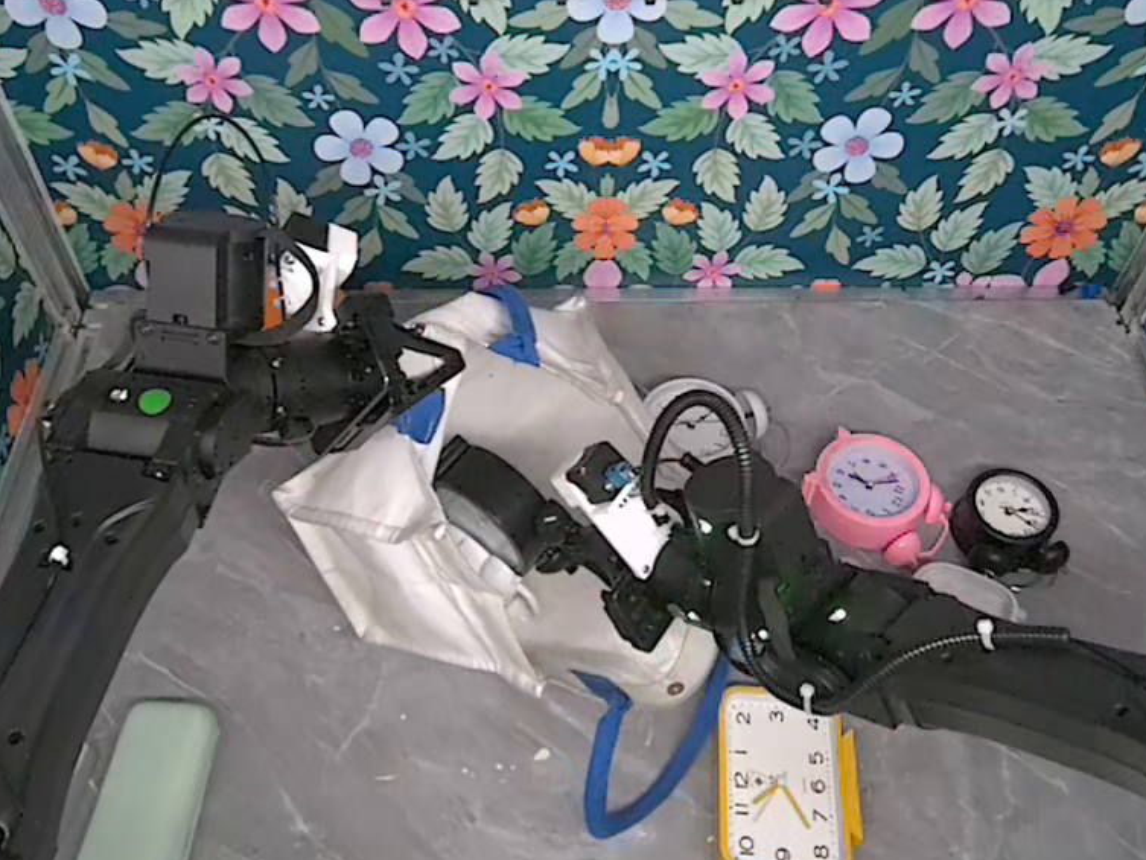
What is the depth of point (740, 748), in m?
0.88
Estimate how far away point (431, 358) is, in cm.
74.5
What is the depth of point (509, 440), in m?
0.96
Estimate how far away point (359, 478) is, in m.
0.80
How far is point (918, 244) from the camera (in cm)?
122.2
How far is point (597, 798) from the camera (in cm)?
78.9
